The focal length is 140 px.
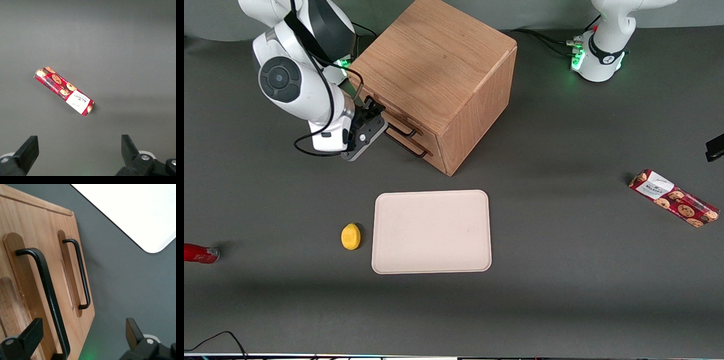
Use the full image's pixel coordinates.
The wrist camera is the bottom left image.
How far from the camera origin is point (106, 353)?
52.9 centimetres

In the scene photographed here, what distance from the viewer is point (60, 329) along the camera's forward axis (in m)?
0.192

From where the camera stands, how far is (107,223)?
39.8cm

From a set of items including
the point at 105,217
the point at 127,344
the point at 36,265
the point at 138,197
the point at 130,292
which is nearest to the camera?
the point at 36,265

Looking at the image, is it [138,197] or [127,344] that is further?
[127,344]

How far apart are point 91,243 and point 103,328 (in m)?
0.302

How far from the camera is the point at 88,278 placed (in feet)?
1.516

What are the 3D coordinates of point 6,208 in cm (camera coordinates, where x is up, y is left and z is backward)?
(7.7, 9.9, -17.2)

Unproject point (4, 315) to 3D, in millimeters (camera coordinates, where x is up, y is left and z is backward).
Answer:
(-48, 90, -154)

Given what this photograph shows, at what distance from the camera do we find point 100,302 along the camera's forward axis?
1.558 feet

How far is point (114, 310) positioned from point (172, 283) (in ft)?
0.644

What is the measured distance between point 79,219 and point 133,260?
197 millimetres

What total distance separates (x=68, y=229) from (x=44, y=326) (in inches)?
9.22

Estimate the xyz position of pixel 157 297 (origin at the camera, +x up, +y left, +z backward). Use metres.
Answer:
(-0.076, -0.210, -0.418)

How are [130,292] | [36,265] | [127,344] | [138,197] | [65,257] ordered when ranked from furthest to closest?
[127,344] → [130,292] → [138,197] → [65,257] → [36,265]

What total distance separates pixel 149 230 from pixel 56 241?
9.71 inches

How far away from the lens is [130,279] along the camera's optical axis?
0.425 metres

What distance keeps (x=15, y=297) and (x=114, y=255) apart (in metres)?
0.309

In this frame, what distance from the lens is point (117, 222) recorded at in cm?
38.6

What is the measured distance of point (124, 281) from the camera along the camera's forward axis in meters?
0.432

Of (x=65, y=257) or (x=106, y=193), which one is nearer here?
(x=65, y=257)

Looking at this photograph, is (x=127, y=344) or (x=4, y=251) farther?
(x=127, y=344)

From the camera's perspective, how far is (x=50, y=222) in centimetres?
27.1
